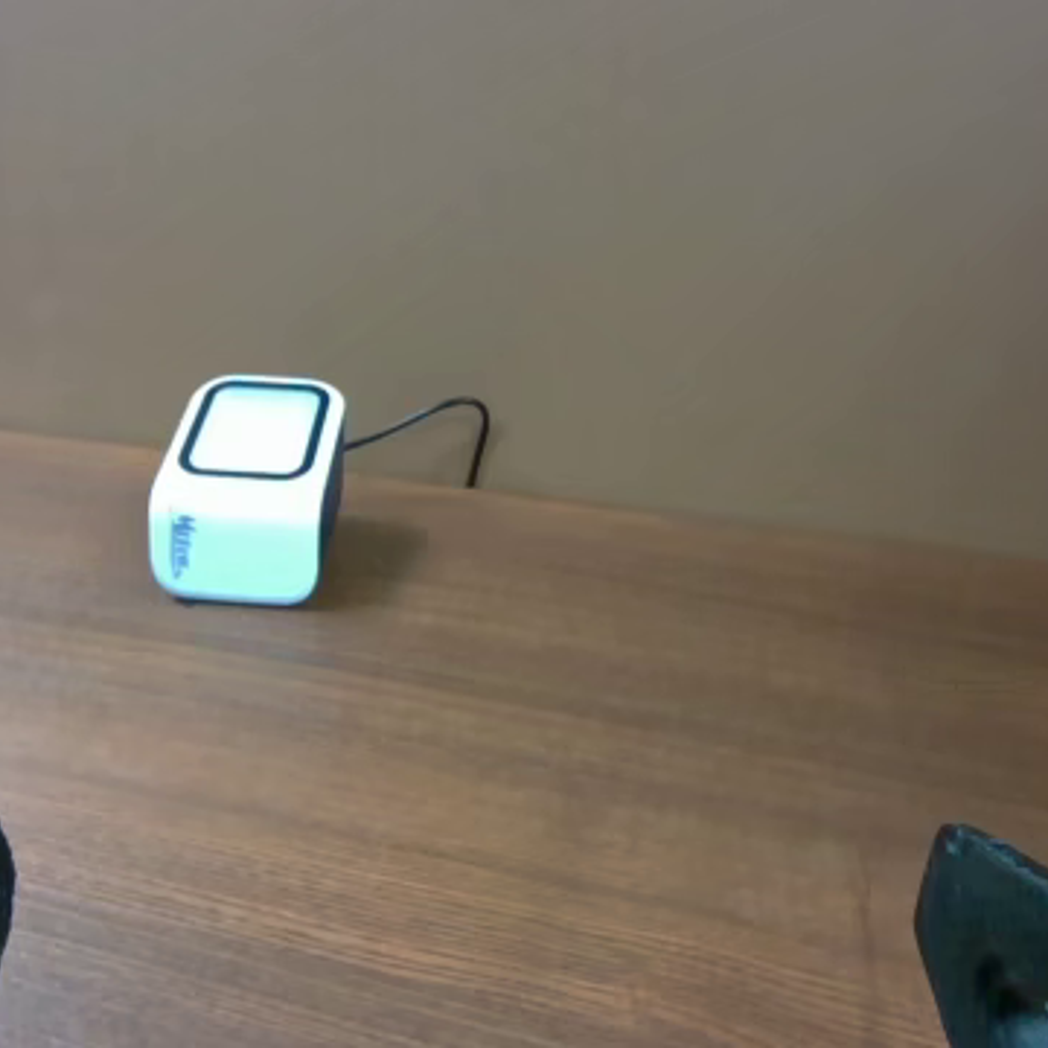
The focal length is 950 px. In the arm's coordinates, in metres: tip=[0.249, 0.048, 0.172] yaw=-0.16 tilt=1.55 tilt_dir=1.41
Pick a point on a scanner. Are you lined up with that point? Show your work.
Scanner: pixel (248, 487)
Going straight down, the gripper lands: below the image
Error right in the image: about -0.105 m
Error up in the image: about 0.370 m
Image right, in the arm's axes = (cos(yaw), sin(yaw)) = (cos(-0.16), sin(-0.16)) = (0.987, -0.159)
Image up, in the arm's axes = (-sin(yaw), cos(yaw)) = (0.159, 0.987)
Move = error right * image right + error up * image up = -0.105 * (0.987, -0.159) + 0.370 * (0.159, 0.987) = (-0.045, 0.382) m
Target = tip + move = (0.249, 0.048) + (-0.045, 0.382) = (0.204, 0.430) m
Length of the move = sqrt((-0.045)^2 + 0.382^2) = 0.385 m
Lined up (within 0.02 m)? 0.385 >= 0.02, so no
